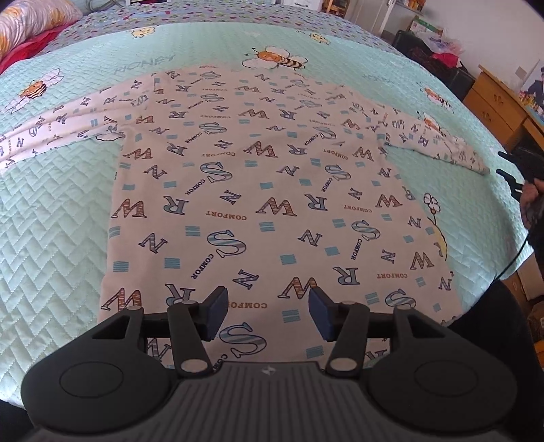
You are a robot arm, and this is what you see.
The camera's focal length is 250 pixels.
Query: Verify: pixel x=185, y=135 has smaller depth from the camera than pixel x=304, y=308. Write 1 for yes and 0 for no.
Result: 0
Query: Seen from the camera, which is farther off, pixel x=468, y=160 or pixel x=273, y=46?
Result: pixel x=273, y=46
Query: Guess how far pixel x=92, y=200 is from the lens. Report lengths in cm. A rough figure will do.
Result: about 21 cm
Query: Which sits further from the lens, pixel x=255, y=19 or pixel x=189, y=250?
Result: pixel x=255, y=19
